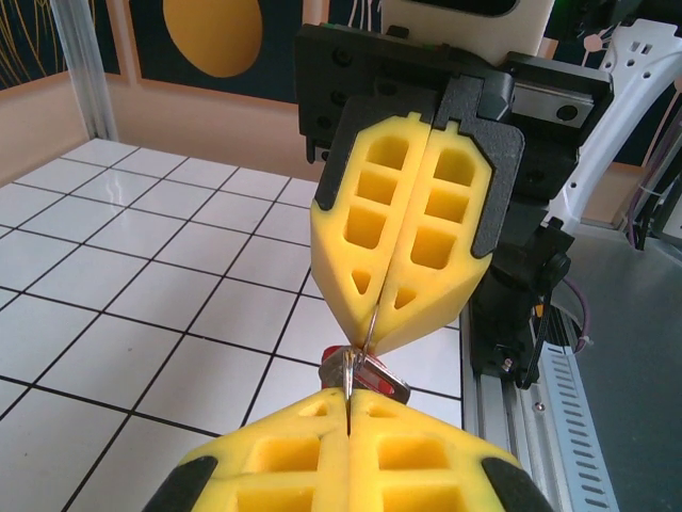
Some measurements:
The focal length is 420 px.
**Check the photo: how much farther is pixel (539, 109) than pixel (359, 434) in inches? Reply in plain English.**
2.6 in.

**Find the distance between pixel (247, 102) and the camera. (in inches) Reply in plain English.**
Pixel (247, 102) sits about 30.5 in away.

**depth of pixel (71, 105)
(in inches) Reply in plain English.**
The camera is 31.2 in from pixel (71, 105).

